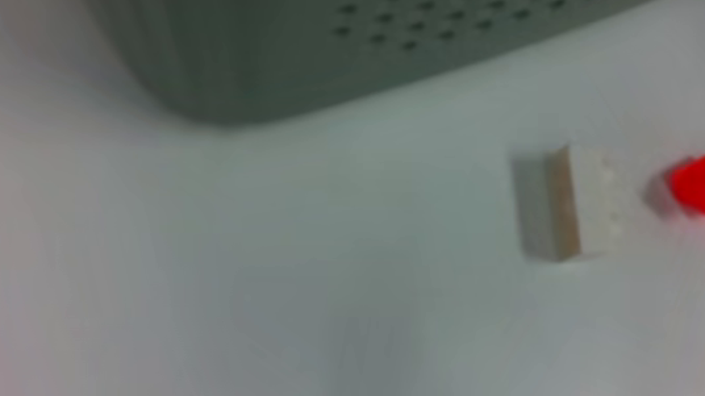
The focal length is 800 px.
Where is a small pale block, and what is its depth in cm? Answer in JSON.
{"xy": [580, 175], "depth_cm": 22.4}
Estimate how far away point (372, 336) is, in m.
0.221
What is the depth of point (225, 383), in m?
0.214
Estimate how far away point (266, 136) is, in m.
0.232
